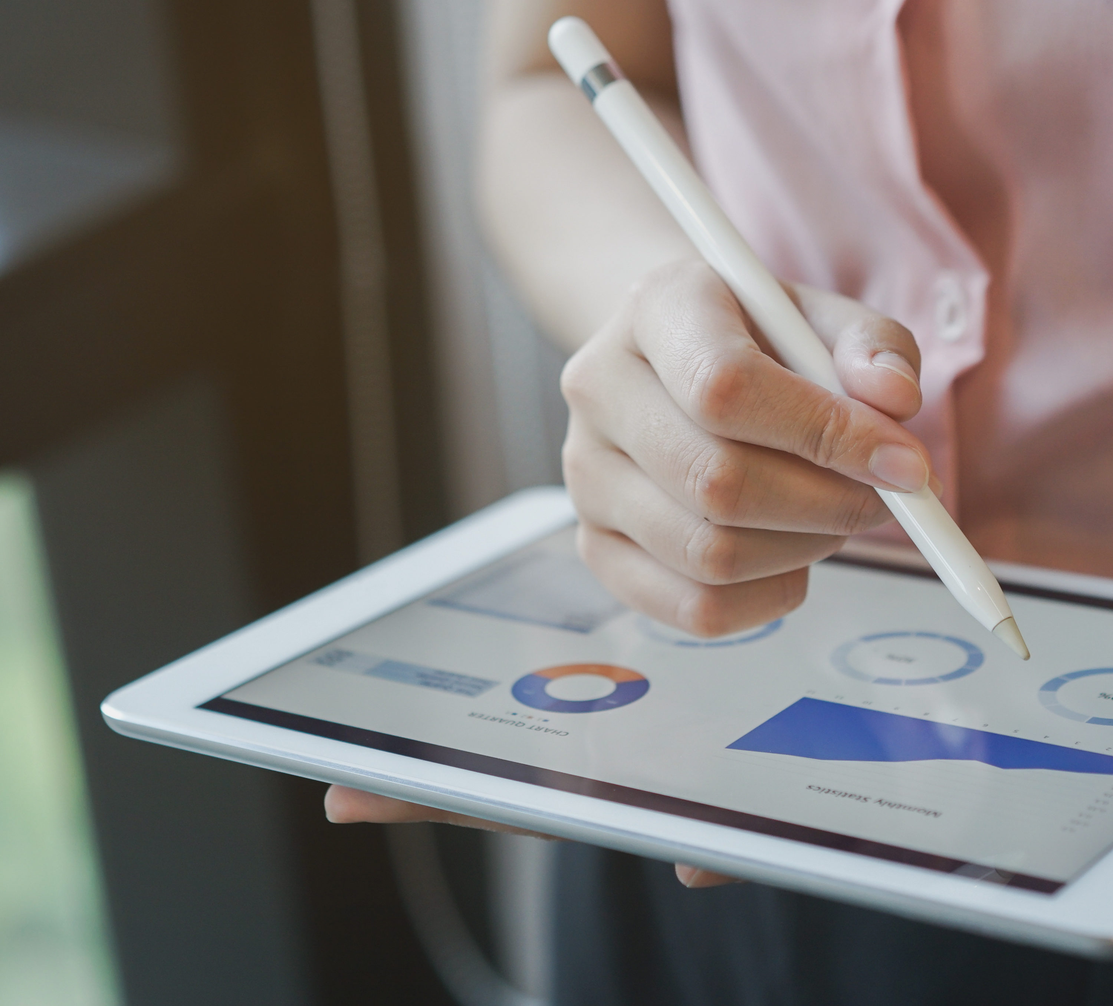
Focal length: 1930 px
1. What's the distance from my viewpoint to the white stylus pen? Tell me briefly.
Looks like 39.8 centimetres.
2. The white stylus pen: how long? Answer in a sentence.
My estimate is 16.5 centimetres.
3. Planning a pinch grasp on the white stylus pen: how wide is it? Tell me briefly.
Something like 0.8 centimetres.
